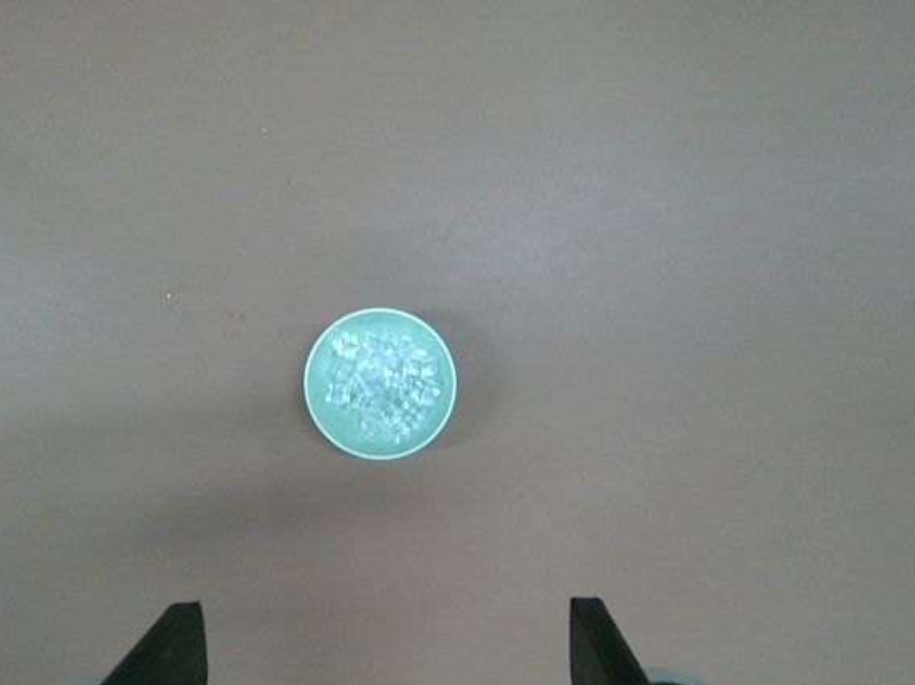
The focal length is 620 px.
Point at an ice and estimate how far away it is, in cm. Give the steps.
Position in the image: (380, 385)
Endpoints: (333, 341), (428, 416)
Size in the image = √((428 - 333)² + (416 - 341)²) = 121 px
True size ≈ 11.1 cm
Depth = focal length · true size / size in the image = 620 · 11.1 / 121 = 56.9 cm
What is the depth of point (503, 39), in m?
0.557
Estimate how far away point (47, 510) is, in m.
0.616
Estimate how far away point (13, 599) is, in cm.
62.8
